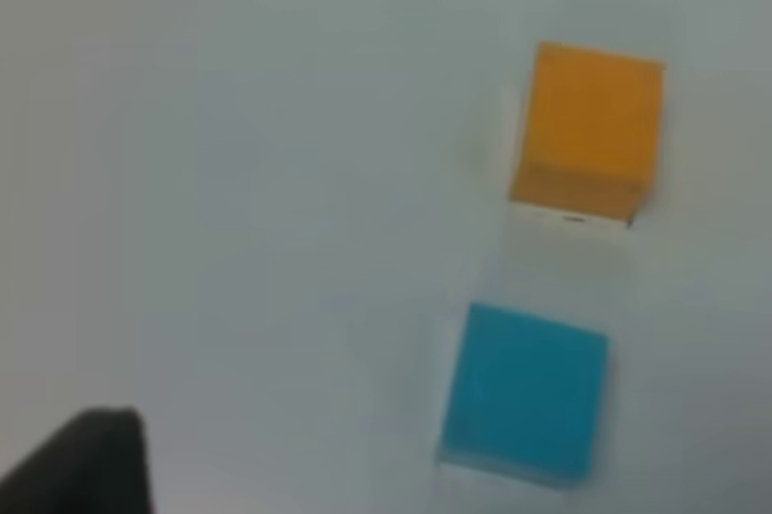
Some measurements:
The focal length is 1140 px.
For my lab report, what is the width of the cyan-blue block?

40 millimetres.

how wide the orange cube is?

40 millimetres.

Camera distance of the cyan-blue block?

312 millimetres.

